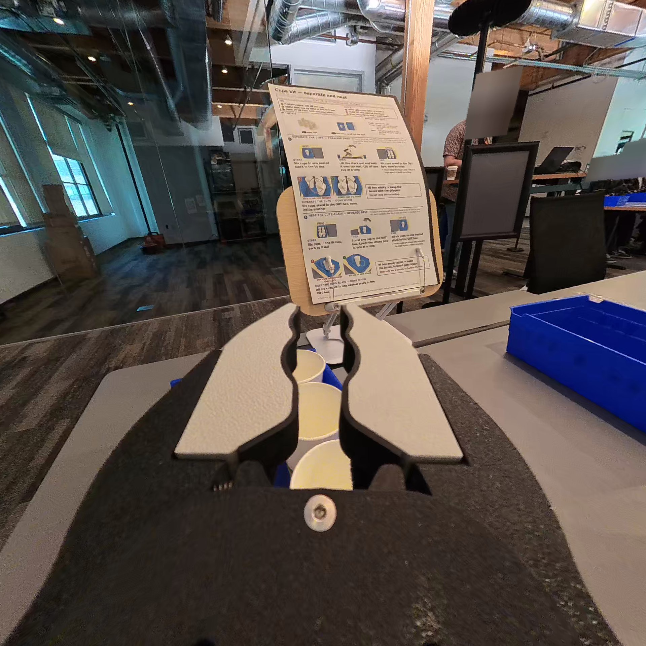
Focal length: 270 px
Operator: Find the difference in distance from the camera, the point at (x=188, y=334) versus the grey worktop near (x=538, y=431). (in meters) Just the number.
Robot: 1.94
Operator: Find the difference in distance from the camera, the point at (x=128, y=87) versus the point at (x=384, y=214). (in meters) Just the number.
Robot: 4.08
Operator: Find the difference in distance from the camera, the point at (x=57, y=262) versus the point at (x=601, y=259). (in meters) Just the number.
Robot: 2.81
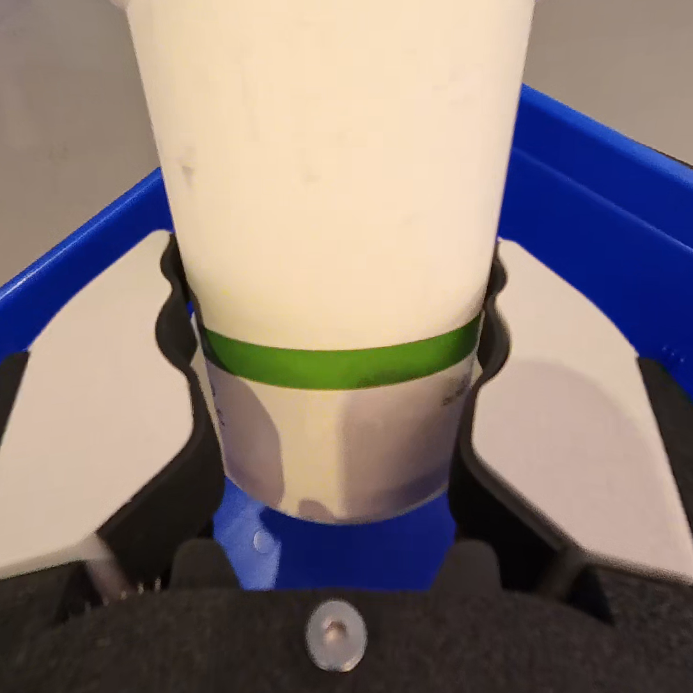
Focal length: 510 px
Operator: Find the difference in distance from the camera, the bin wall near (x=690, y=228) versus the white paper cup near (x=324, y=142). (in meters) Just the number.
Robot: 0.10
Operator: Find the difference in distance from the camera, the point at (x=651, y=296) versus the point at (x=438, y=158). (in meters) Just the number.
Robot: 0.12
